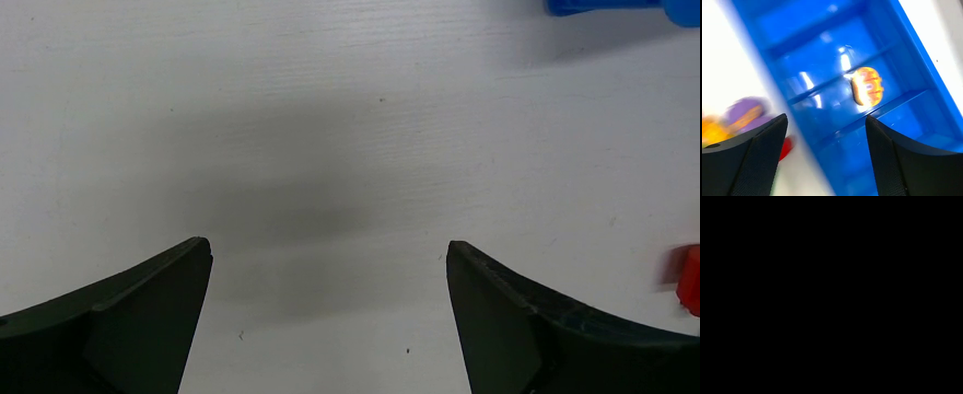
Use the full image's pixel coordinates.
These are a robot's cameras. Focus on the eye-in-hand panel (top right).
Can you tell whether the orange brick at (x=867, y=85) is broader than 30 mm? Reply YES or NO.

YES

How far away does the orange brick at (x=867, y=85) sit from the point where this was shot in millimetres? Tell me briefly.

I'd say 261 mm.

